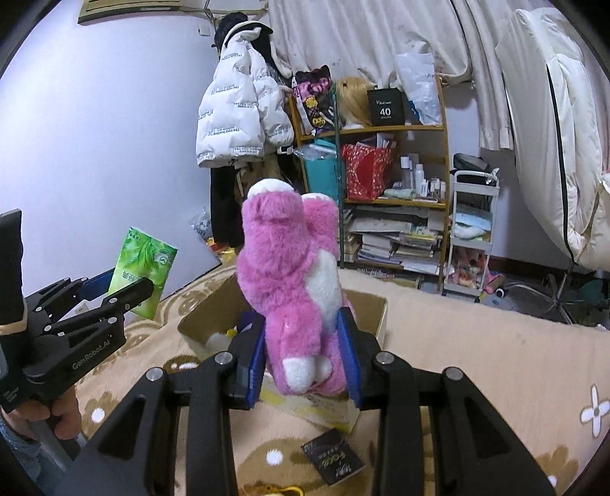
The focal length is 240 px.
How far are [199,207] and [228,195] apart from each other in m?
0.278

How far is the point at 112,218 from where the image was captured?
0.899 m

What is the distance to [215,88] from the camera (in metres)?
0.801

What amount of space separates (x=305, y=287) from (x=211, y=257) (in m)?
1.433

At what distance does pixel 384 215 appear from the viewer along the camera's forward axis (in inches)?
42.36

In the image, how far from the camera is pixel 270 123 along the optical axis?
92.1 centimetres

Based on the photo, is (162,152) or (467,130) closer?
(467,130)

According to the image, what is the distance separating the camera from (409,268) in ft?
3.382

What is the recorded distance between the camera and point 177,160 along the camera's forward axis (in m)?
1.116

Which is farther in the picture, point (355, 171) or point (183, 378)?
point (355, 171)

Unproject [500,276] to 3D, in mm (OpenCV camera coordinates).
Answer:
(1025, 123, 905)

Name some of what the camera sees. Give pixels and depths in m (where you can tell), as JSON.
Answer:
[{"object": "beige blanket", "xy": [477, 343], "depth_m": 0.283}, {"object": "pale yellow pack", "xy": [324, 414], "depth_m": 0.204}, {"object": "small dark booklet", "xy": [332, 460]}, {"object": "pink plush bear", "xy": [292, 290], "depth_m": 0.094}]

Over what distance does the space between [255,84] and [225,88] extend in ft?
0.475

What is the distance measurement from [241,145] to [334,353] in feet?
3.036

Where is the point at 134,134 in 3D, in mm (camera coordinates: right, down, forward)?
(-903, -634, 889)

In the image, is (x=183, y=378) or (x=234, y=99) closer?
(x=183, y=378)

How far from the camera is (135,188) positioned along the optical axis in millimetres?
973

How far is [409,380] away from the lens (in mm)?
61
